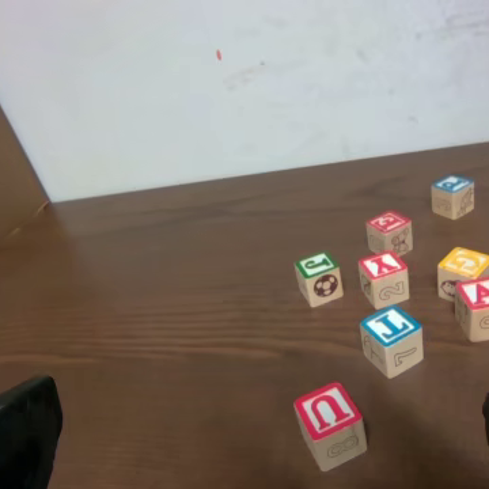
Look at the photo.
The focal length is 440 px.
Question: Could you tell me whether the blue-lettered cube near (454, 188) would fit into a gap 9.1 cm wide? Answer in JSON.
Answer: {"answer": true}

